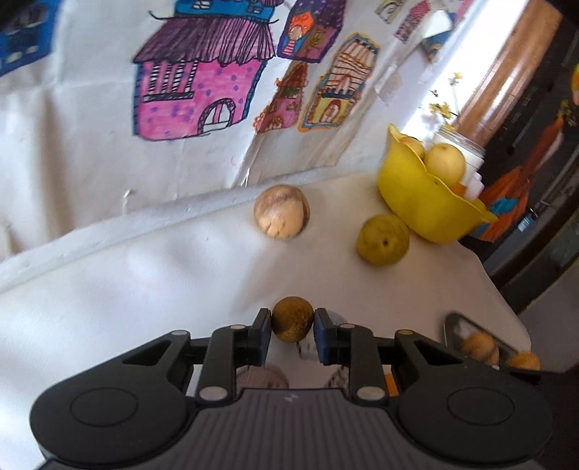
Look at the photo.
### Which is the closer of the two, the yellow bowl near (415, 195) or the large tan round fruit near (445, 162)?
large tan round fruit

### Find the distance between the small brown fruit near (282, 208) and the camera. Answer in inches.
8.2

